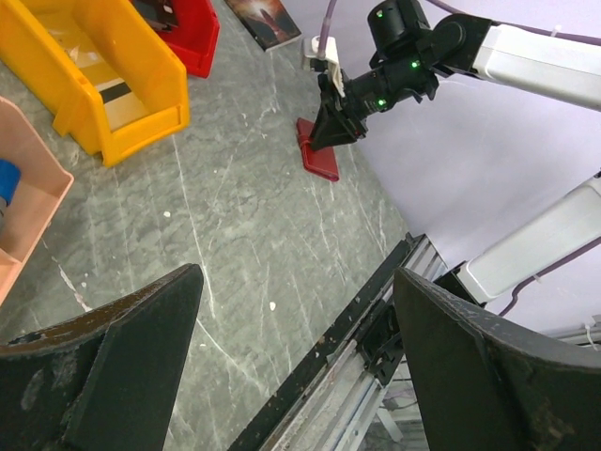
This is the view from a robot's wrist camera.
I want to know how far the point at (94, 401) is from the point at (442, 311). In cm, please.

9.0 cm.

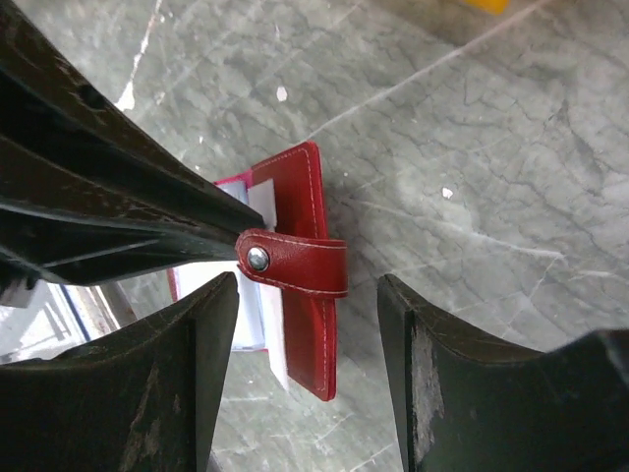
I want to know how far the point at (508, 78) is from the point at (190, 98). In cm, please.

18.0 cm.

